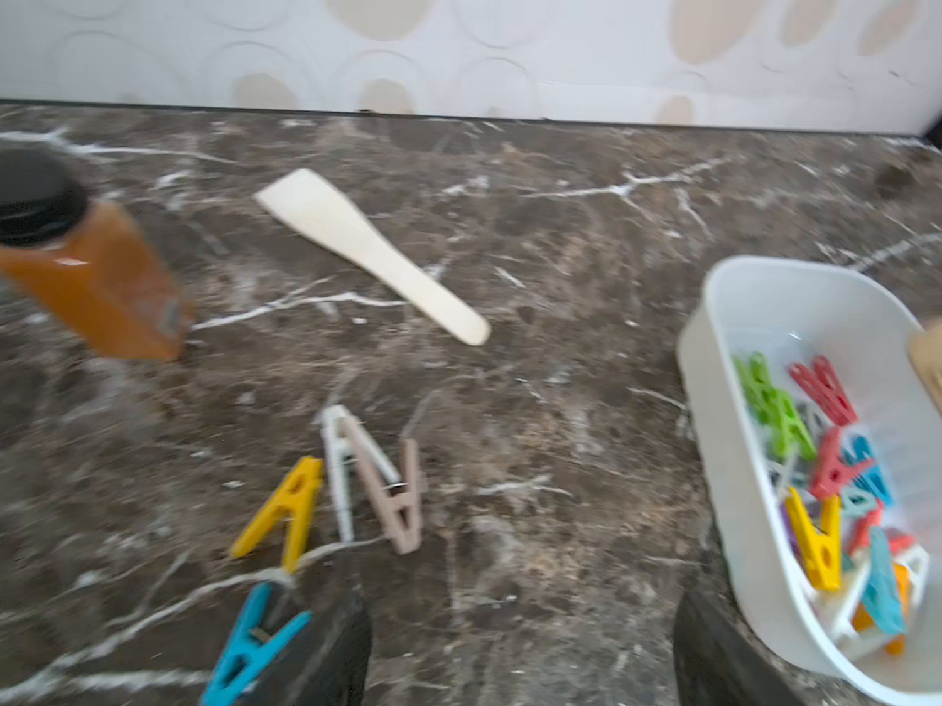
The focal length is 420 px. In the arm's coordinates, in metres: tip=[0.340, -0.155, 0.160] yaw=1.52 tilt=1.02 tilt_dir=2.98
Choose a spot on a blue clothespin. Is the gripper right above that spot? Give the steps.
Blue clothespin: pixel (247, 654)
Spot straight below the gripper: (473, 633)
Gap right in the image ≈ -0.106 m
Gap up in the image ≈ -0.008 m
Image right, in the arm's axes = (cos(yaw), sin(yaw)) = (cos(1.52), sin(1.52)) = (0.051, 0.999)
Image up, in the arm's axes = (-sin(yaw), cos(yaw)) = (-0.999, 0.051)
Move = gap right × image right + gap up × image up = -0.106 × (0.051, 0.999) + (-0.008) × (-0.999, 0.051) = (0.003, -0.106) m
Target = tip + move = (0.340, -0.155) + (0.003, -0.106) = (0.343, -0.261) m
Length of the move = √(0.003² + (-0.106)²) = 0.106 m
Lined up (within 0.02 m)? 0.106 ≥ 0.02, so no
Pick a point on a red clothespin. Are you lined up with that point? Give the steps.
Red clothespin: pixel (821, 385)
Spot straight below the gripper: (473, 633)
Gap right in the image ≈ 0.260 m
Gap up in the image ≈ 0.153 m
Image right, in the arm's axes = (cos(yaw), sin(yaw)) = (cos(1.52), sin(1.52)) = (0.051, 0.999)
Image up, in the arm's axes = (-sin(yaw), cos(yaw)) = (-0.999, 0.051)
Move = gap right × image right + gap up × image up = 0.260 × (0.051, 0.999) + 0.153 × (-0.999, 0.051) = (-0.140, 0.268) m
Target = tip + move = (0.340, -0.155) + (-0.140, 0.268) = (0.200, 0.113) m
Length of the move = √((-0.140)² + 0.268²) = 0.302 m
Lined up (within 0.02 m)? 0.302 ≥ 0.02, so no
